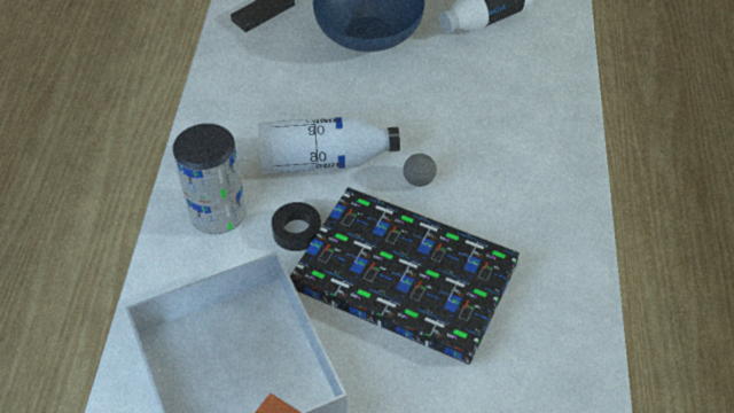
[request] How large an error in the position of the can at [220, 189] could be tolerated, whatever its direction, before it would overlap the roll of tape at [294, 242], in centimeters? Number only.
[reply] 3.5
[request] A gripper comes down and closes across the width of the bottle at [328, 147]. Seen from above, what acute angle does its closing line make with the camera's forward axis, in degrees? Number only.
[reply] 5
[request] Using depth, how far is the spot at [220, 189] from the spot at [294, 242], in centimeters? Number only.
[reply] 10.2
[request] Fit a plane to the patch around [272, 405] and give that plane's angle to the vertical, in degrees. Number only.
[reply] 90
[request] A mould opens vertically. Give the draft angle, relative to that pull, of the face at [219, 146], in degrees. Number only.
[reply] 90
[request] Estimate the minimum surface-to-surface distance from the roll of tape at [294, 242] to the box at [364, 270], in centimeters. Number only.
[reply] 0.4
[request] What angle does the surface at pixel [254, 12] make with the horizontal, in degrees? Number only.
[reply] 1
